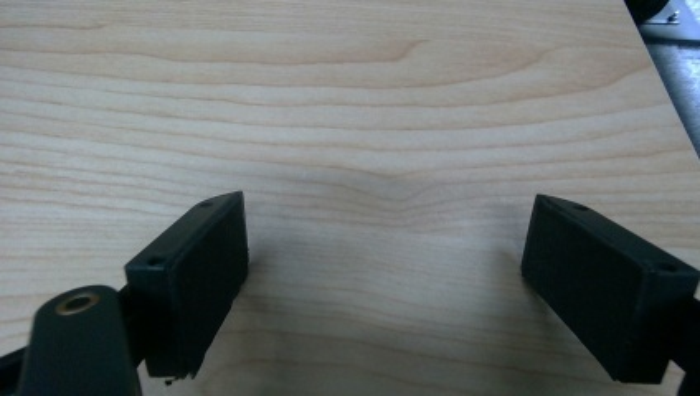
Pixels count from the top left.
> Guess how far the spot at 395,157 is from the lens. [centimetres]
approximately 12.1 cm
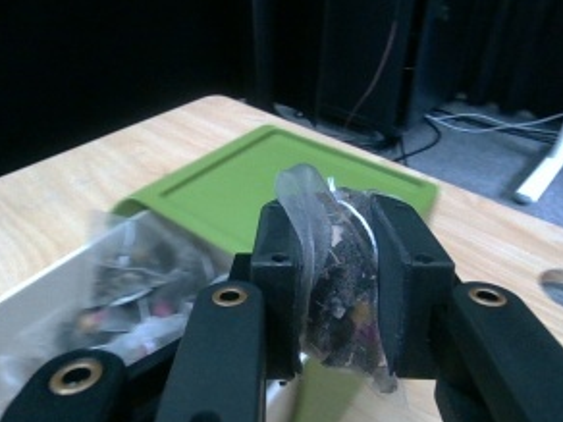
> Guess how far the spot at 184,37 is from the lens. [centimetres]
approximately 131.2 cm
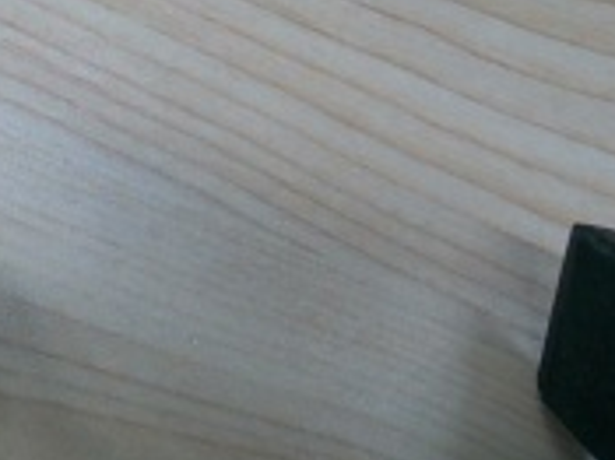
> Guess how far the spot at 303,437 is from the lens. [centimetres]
approximately 10.0 cm
